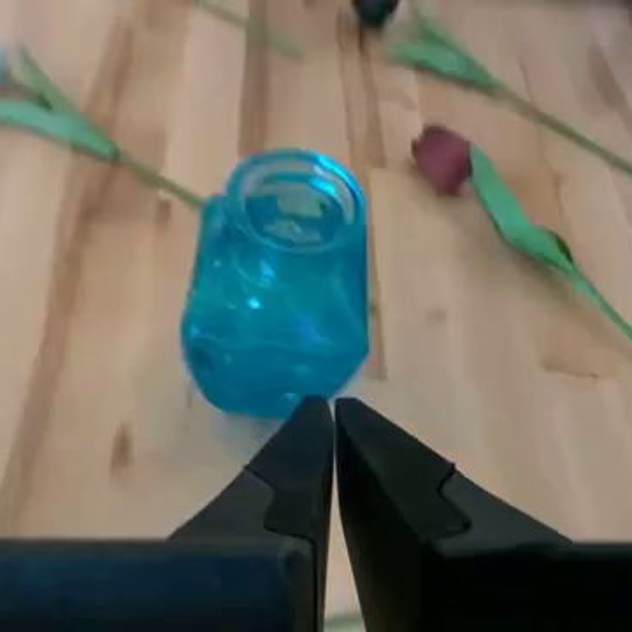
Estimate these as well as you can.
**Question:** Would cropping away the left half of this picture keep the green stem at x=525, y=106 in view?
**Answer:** yes

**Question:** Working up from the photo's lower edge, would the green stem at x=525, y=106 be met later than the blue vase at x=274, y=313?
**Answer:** yes

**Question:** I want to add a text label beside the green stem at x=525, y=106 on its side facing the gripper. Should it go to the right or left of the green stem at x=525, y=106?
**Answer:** left

